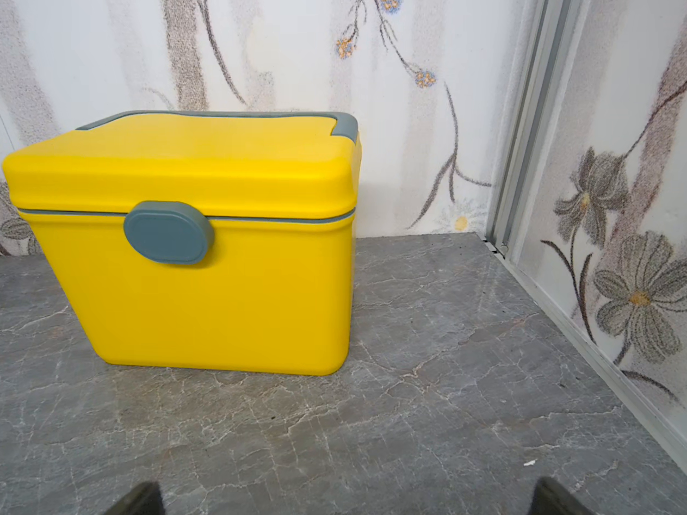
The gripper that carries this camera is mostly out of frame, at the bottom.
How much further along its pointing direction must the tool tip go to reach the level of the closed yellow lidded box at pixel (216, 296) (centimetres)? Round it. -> 15 cm
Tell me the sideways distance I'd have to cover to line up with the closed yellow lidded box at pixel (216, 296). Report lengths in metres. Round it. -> left: 0.08 m
